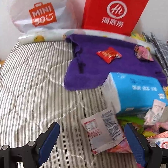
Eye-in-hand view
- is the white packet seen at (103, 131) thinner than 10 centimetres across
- Yes
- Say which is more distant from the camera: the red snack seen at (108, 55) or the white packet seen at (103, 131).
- The red snack
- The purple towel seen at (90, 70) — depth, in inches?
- 10.5 inches
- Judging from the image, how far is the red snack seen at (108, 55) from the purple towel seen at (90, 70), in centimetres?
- 8.7 centimetres
